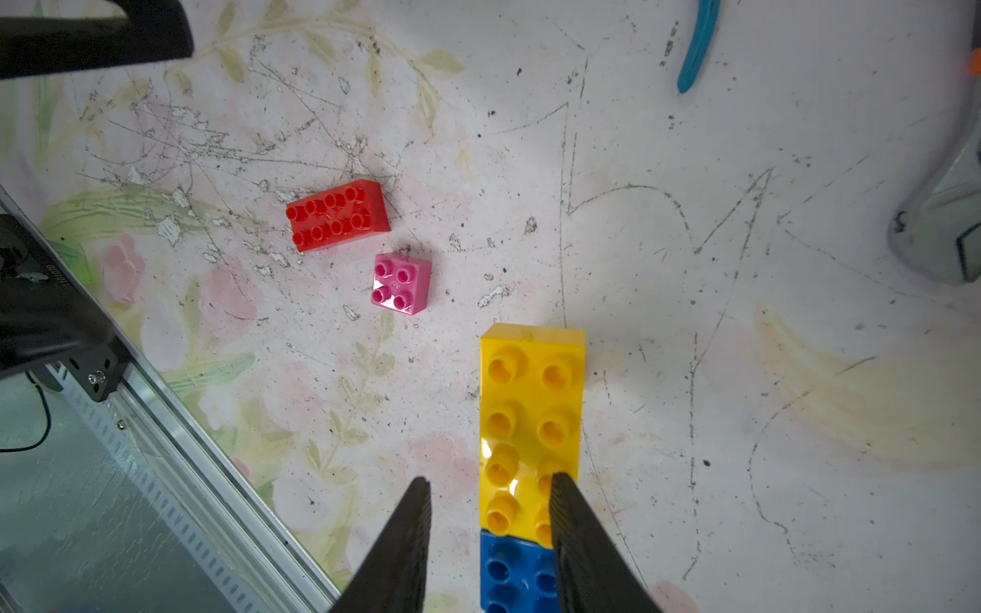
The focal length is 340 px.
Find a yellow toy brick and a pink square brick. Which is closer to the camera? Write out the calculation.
Yellow toy brick: at (533, 360), depth ≈ 10.2 cm
Pink square brick: at (400, 292), depth ≈ 22.1 cm
Comparison: 10.2 < 22.1
Closer to the camera: yellow toy brick
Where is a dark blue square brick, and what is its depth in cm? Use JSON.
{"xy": [515, 563], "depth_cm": 11.5}
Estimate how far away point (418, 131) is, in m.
0.220
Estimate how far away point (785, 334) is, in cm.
18.3
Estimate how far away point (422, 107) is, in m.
0.216
